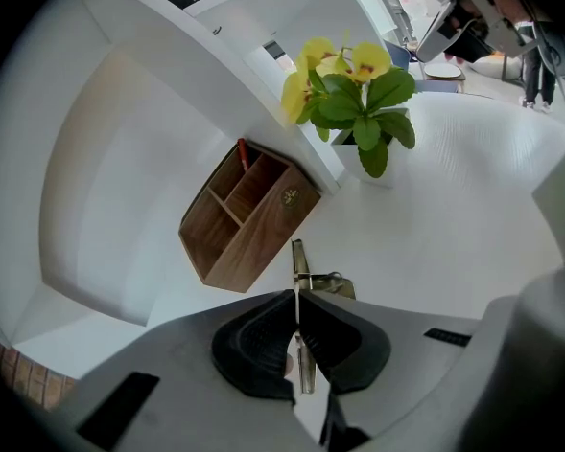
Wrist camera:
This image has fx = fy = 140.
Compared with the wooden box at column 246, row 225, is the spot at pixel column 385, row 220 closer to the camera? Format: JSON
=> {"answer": true}
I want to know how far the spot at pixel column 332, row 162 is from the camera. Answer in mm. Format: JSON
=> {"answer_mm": 180}
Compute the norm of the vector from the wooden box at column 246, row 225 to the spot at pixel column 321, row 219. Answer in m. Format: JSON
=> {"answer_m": 0.093}
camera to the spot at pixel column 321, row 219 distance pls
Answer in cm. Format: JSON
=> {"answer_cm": 17.9}
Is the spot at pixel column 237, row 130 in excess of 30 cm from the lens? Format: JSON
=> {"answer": false}
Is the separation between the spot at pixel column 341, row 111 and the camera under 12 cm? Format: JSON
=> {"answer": true}
